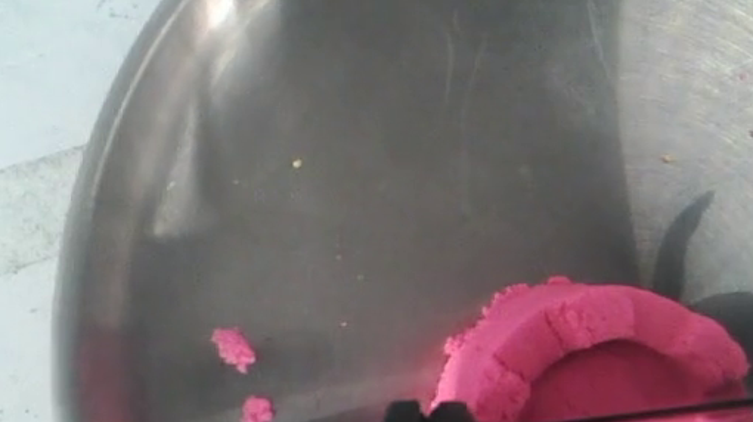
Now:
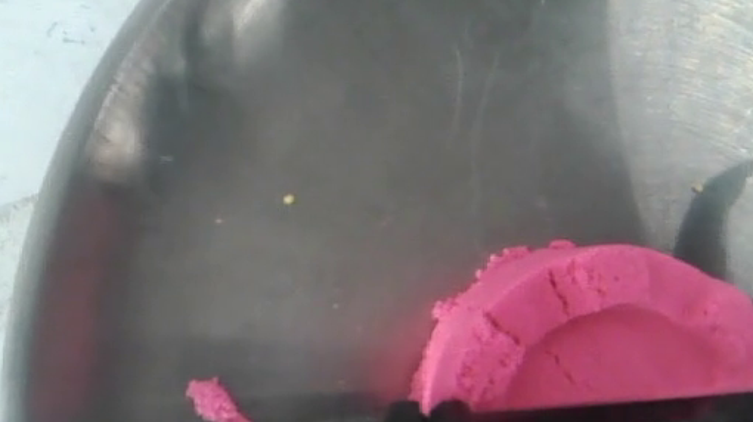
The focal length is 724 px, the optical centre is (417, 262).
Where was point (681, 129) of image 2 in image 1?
[653, 104]
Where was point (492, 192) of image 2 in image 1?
[480, 155]
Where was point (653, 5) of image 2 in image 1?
out of view
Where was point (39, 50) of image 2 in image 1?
[88, 24]
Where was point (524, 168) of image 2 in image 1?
[510, 135]
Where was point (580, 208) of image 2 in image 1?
[560, 172]
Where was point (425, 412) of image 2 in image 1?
on the gripper
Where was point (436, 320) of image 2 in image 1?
moved
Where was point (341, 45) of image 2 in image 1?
[348, 24]
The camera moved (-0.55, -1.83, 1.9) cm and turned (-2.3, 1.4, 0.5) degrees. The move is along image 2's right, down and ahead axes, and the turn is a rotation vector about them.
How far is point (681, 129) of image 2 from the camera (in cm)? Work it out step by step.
In image 1: (653, 104)
Lens distortion: small
With the camera's turn undone = (653, 104) rotated by (2.3, -1.4, -0.5) degrees = (634, 73)
Disparity in y = 73 - 129 = -56 px
Pixels from centre = 73 - 262 = -189 px
Depth = (focal length · move down - pixels from centre · move ahead) / disparity = (724 · (-1.83) - (-189) · 1.9) / (-56) = (-1324.92 - (-359.1)) / (-56) = -965.82 / (-56) = 17.2 cm
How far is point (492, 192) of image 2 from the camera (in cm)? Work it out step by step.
In image 1: (480, 155)
Lens distortion: small
With the camera's turn undone = (480, 155) rotated by (2.3, -1.4, -0.5) degrees = (462, 125)
Disparity in y = 125 - 192 = -67 px
Pixels from centre = 125 - 262 = -137 px
Depth = (focal length · move down - pixels from centre · move ahead) / disparity = (724 · (-1.83) - (-137) · 1.9) / (-67) = (-1324.92 - (-260.3)) / (-67) = -1064.62 / (-67) = 15.9 cm
